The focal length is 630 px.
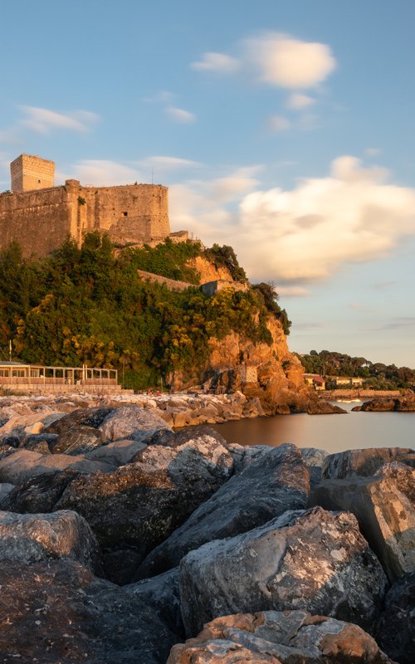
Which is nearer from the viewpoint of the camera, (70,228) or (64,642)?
(64,642)

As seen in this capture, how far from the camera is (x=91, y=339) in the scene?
50219mm

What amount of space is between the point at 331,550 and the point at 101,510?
9.47 ft

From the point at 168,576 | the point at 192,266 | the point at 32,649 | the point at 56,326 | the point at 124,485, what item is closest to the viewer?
the point at 32,649

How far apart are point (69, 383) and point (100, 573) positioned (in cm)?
3899

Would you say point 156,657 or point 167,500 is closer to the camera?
point 156,657

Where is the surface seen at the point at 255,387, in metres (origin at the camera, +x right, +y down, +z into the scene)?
(3.64, 4.21, 48.00)

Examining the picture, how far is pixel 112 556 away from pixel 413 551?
2.88 m

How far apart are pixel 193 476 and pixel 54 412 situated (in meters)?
9.08

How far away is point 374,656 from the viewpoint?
299cm

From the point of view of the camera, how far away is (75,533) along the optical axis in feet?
15.5

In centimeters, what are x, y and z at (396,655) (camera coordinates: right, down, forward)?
(100, 172, 335)

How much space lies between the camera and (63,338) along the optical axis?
50875 millimetres

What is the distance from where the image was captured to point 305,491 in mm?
5121

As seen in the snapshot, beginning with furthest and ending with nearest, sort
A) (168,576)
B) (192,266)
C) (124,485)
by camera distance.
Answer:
(192,266)
(124,485)
(168,576)

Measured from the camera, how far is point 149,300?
5466 cm

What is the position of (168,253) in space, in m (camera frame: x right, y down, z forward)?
(-3.72, -7.56, 60.59)

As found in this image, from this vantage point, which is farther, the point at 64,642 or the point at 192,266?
the point at 192,266

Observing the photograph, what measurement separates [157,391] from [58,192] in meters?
24.6

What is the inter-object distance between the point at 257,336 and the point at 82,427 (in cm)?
4291

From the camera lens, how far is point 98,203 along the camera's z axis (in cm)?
6081

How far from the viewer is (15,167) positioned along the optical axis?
63.0 meters

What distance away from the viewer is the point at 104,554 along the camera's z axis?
5648mm
